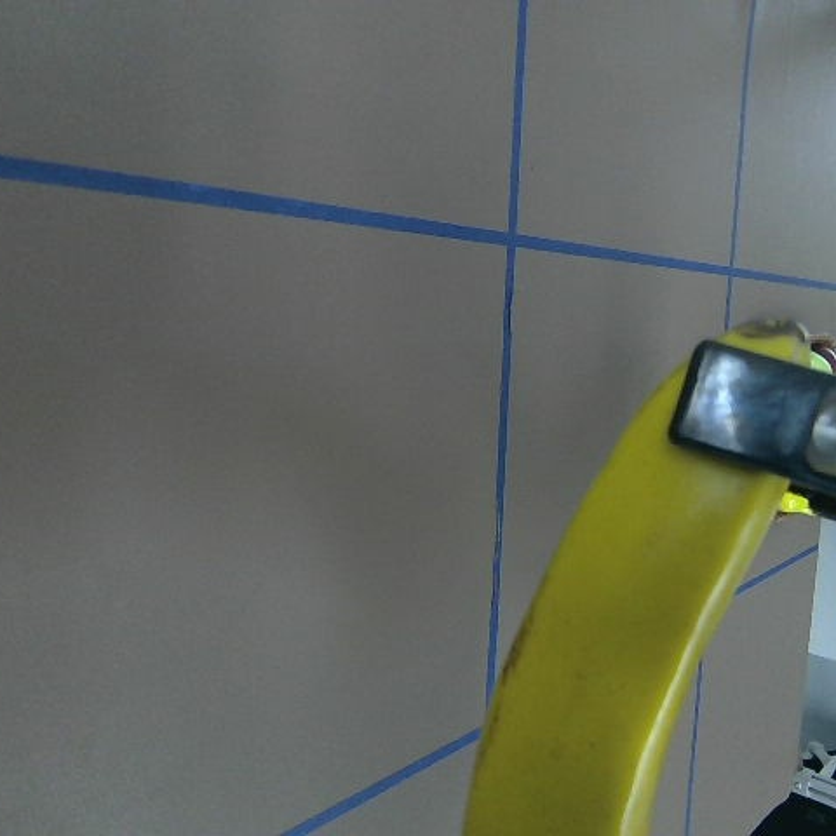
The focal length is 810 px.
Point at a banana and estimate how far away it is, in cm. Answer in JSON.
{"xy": [631, 523], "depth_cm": 16.3}
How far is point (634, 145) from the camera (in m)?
0.738
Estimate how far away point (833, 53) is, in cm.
107.1
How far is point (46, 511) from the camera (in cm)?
38.7
